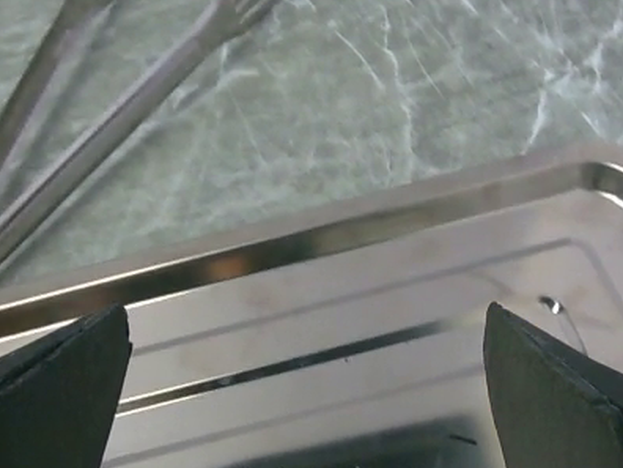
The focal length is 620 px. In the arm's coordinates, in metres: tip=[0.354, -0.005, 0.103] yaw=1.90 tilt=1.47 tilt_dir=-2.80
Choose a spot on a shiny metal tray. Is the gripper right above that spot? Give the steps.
Shiny metal tray: pixel (359, 330)
Spot straight below the gripper: (349, 441)
Offset right in the image ≈ 0.005 m
Offset up in the image ≈ 0.045 m
Image right, in the arm's axes = (cos(yaw), sin(yaw)) = (cos(1.90), sin(1.90)) = (-0.323, 0.946)
Image up, in the arm's axes = (-sin(yaw), cos(yaw)) = (-0.946, -0.323)
Move = offset right * image right + offset up * image up = 0.005 * (-0.323, 0.946) + 0.045 * (-0.946, -0.323) = (-0.044, -0.010) m
New position = tip + move = (0.354, -0.005) + (-0.044, -0.010) = (0.310, -0.015) m
Distance to move = sqrt((-0.044)^2 + (-0.010)^2) = 0.045 m
Lined up (within 0.02 m)? 0.045 >= 0.02, so no
